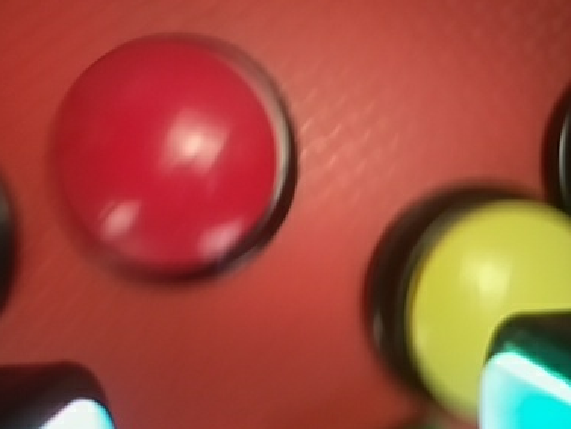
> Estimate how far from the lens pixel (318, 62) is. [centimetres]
about 18.8 cm
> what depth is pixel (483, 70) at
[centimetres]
about 19.2 cm
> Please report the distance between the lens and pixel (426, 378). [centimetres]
about 16.2 cm
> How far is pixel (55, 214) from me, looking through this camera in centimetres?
about 18.3 cm
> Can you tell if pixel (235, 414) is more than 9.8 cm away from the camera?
yes
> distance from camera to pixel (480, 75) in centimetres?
about 19.1 cm
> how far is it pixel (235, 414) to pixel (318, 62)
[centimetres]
about 13.5 cm
